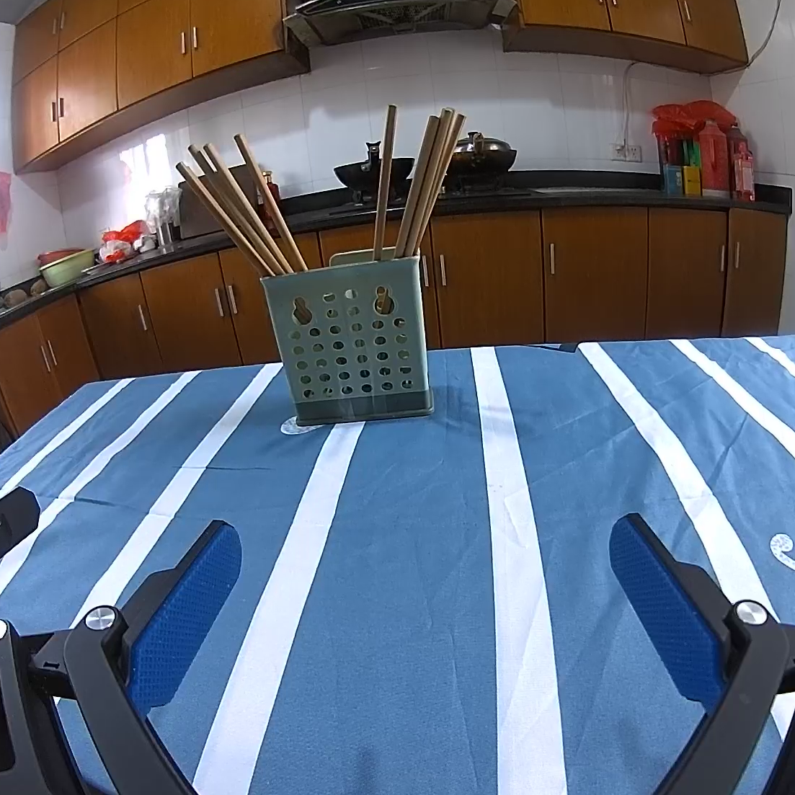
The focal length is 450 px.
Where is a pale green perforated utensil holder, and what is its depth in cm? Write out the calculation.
Location: (353, 360)
Endpoints: (277, 344), (423, 330)
Apparent size = sqrt((423 - 277)^2 + (344 - 330)^2) = 147 px
Real size ≈ 12.7 cm
Depth = focal length * real size / apparent size = 450 * 12.7 / 147 = 38.9 cm
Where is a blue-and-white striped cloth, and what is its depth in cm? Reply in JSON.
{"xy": [425, 669], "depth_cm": 17.9}
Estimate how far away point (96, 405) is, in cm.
49.7
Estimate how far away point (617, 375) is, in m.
0.44
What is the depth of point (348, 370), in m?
0.38
